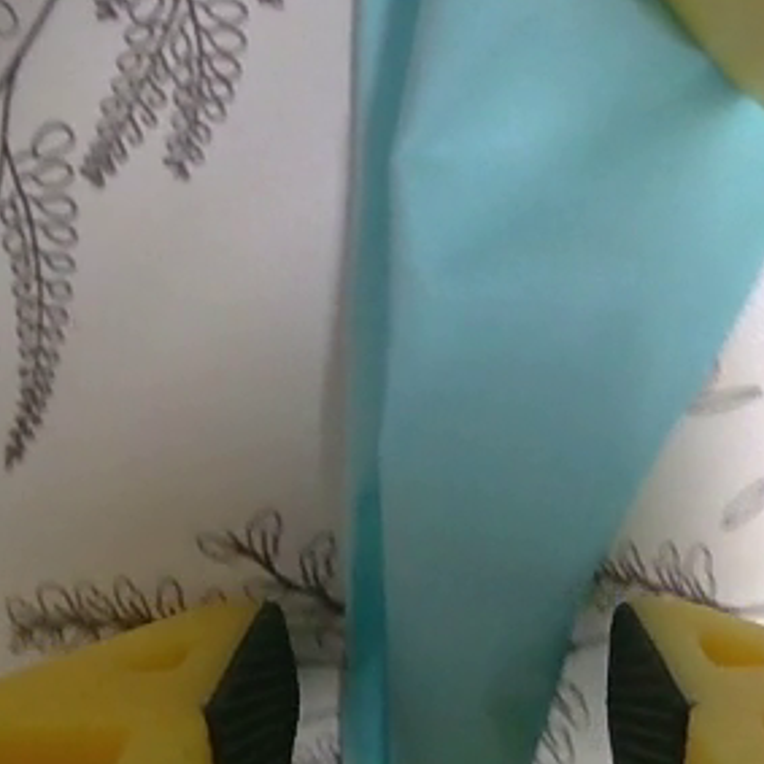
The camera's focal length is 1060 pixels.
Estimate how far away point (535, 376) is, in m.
0.093
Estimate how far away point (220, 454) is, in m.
0.092
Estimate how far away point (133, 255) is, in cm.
8.8
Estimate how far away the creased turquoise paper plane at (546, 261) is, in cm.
9.8
